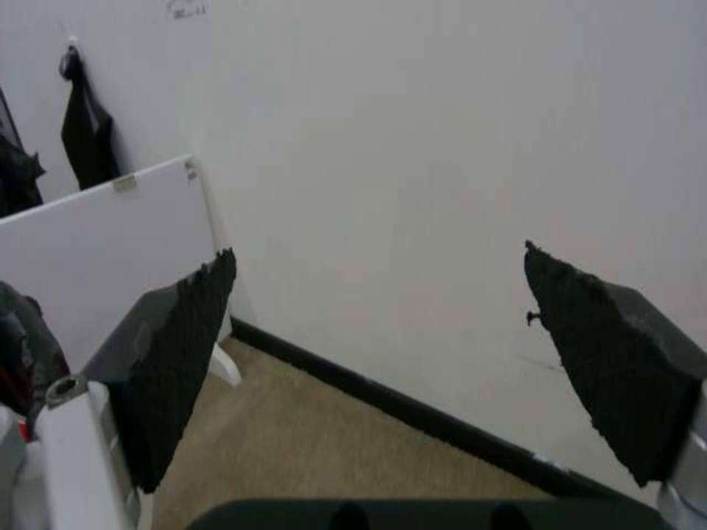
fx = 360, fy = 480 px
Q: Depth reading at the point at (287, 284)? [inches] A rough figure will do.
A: 34
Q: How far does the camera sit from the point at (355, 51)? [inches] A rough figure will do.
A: 24
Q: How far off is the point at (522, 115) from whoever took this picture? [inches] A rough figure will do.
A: 19
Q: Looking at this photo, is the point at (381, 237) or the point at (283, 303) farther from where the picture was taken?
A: point at (283, 303)
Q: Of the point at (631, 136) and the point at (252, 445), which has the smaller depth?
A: point at (631, 136)
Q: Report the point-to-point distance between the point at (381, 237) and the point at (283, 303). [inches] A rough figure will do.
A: 13
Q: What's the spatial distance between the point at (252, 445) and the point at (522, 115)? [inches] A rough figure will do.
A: 27
